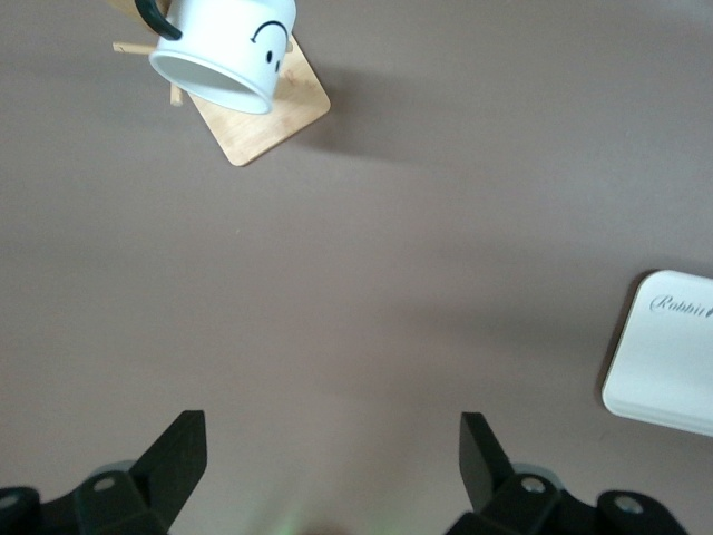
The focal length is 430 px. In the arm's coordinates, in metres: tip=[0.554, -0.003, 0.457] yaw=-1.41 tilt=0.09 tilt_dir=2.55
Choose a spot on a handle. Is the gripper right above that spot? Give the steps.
Handle: at (169, 33)
Spot straight below the gripper: (373, 264)
Offset right in the image ≈ -0.123 m
Offset up in the image ≈ 0.203 m
Image right, in the arm's axes = (cos(yaw), sin(yaw)) = (cos(-1.41), sin(-1.41)) = (0.160, -0.987)
Image up, in the arm's axes = (-sin(yaw), cos(yaw)) = (0.987, 0.160)
Move = offset right · image right + offset up · image up = -0.123 · (0.160, -0.987) + 0.203 · (0.987, 0.160) = (0.181, 0.154) m
New position = tip + move = (0.554, -0.003) + (0.181, 0.154) = (0.735, 0.151) m
Distance to move = √(0.181² + 0.154²) = 0.238 m
Lined up (within 0.02 m)? 0.238 ≥ 0.02, so no
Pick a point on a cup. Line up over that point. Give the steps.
Cup: at (221, 49)
Spot straight below the gripper: (373, 264)
Offset right in the image ≈ -0.091 m
Offset up in the image ≈ 0.194 m
Image right, in the arm's axes = (cos(yaw), sin(yaw)) = (cos(-1.41), sin(-1.41)) = (0.160, -0.987)
Image up, in the arm's axes = (-sin(yaw), cos(yaw)) = (0.987, 0.160)
Move = offset right · image right + offset up · image up = -0.091 · (0.160, -0.987) + 0.194 · (0.987, 0.160) = (0.177, 0.121) m
New position = tip + move = (0.554, -0.003) + (0.177, 0.121) = (0.731, 0.118) m
Distance to move = √(0.177² + 0.121²) = 0.214 m
Lined up already (within 0.02 m)? 0.214 ≥ 0.02, so no
